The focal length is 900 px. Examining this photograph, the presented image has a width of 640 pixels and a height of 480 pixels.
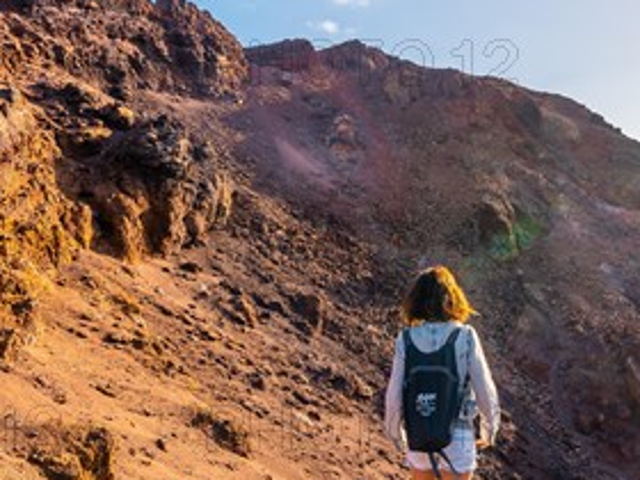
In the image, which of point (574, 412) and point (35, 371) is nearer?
point (35, 371)

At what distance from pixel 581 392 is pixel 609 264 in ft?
16.5

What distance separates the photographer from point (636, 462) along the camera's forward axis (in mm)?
16777

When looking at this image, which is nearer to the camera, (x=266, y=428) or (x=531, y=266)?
(x=266, y=428)

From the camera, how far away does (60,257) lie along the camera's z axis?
12960 millimetres

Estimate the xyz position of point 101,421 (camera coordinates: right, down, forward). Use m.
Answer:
(-2.32, 1.96, 9.91)

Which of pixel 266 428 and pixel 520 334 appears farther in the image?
pixel 520 334

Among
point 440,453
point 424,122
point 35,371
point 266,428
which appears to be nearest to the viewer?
point 440,453

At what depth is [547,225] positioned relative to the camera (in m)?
22.9

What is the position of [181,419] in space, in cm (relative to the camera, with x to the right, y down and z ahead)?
(-167, 220, 1114)

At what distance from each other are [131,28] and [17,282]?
1484 cm

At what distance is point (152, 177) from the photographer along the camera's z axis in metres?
15.3

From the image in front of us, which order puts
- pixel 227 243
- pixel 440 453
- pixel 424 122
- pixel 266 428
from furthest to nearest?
pixel 424 122, pixel 227 243, pixel 266 428, pixel 440 453

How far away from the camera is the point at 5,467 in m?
7.41

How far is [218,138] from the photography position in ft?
73.9

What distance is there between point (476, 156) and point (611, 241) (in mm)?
4367

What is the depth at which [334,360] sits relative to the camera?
15.8 metres

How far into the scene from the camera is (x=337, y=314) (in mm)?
17279

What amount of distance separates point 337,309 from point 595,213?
386 inches

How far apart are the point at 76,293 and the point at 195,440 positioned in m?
2.98

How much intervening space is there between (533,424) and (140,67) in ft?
43.9

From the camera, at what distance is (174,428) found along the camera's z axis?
35.6 feet

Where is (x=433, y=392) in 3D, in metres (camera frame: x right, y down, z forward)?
(0.48, 0.65, 3.78)
